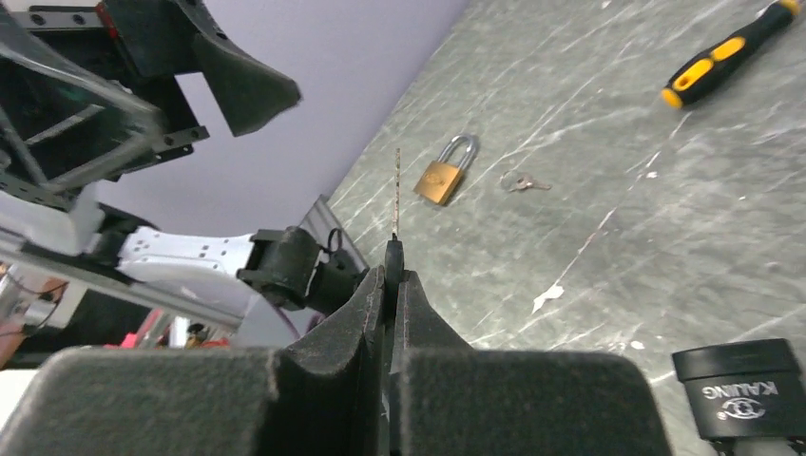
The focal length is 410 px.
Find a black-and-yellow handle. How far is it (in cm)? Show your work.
Pixel: (709, 68)
Edge pixels: (722, 40), (741, 63)
Span in pixels = sqrt((741 - 722)**2 + (63 - 40)**2) = 30 px
True span ~ 2.4 cm
Depth = focal length * true span / span in pixels = 410 * 2.4 / 30 = 32.8 cm
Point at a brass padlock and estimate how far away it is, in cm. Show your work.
Pixel: (443, 175)
Edge pixels: (427, 199), (469, 135)
Span in pixels = sqrt((469 - 427)**2 + (199 - 135)**2) = 77 px
True span ~ 10.5 cm
Depth = focal length * true span / span in pixels = 410 * 10.5 / 77 = 55.9 cm
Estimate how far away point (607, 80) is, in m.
0.422
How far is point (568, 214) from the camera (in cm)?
38.1
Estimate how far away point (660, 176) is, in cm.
33.4
